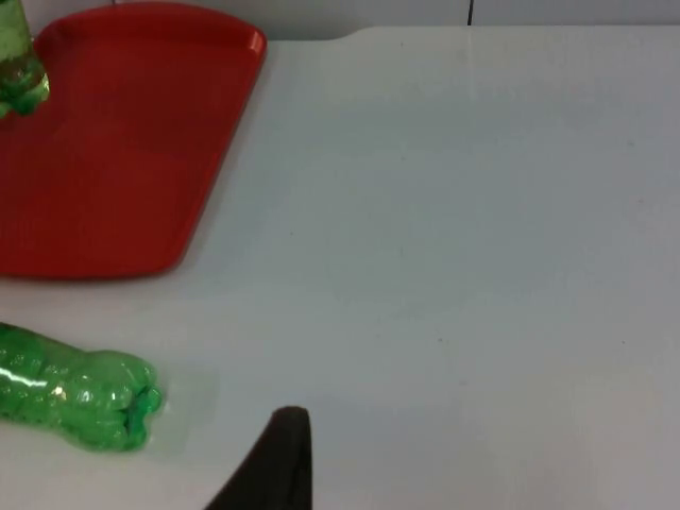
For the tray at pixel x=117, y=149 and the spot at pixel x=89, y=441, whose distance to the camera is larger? tray at pixel x=117, y=149
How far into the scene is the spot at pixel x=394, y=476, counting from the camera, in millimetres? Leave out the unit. 396
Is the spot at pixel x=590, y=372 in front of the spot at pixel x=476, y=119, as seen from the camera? Yes.
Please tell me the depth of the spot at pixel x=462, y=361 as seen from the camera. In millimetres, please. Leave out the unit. 446
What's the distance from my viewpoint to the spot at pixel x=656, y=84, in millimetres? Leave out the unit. 637
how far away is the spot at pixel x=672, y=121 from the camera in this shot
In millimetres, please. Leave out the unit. 601
